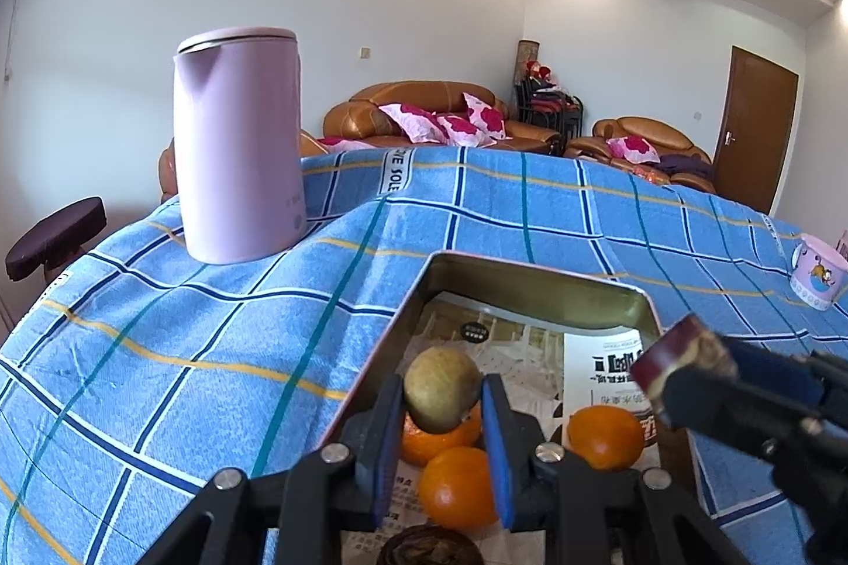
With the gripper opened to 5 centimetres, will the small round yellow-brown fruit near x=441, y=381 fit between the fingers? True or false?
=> True
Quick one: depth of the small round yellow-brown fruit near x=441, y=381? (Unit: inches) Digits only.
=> 4.2
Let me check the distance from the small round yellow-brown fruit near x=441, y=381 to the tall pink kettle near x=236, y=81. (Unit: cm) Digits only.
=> 28.1
